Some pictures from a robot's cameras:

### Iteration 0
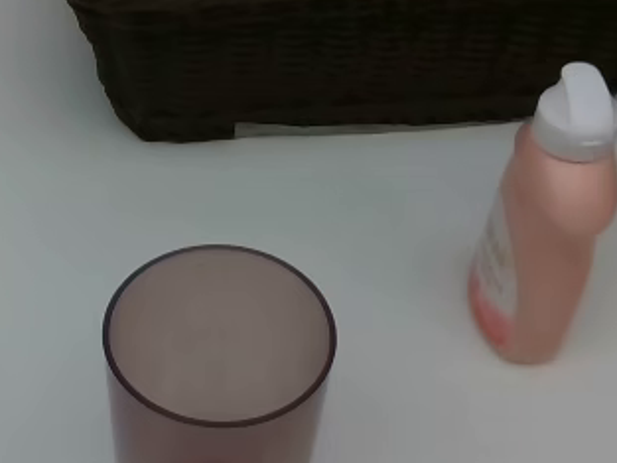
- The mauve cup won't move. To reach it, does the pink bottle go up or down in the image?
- down

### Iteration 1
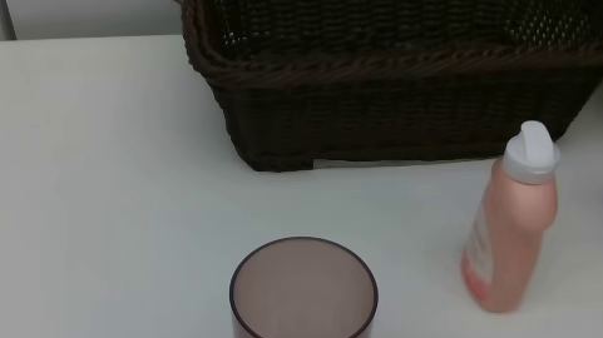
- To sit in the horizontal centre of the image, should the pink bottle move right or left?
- left
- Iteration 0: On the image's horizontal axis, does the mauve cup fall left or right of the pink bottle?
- left
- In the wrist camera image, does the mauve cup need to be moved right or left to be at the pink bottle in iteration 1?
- right
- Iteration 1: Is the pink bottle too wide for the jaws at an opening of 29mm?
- yes
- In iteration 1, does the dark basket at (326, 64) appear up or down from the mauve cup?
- up
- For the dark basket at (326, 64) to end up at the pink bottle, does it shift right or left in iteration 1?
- right
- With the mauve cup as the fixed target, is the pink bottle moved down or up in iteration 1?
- down
